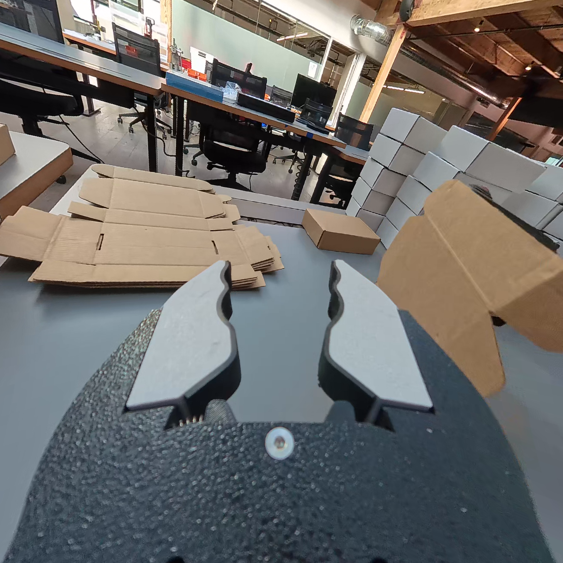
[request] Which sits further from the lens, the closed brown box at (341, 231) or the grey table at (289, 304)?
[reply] The closed brown box.
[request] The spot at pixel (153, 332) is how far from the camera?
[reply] Around 7.9 cm.
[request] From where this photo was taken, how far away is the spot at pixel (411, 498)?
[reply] Around 4.2 cm.
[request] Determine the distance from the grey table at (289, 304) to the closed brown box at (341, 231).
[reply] Around 24.2 cm.
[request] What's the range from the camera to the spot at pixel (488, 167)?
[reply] Around 43.1 cm.
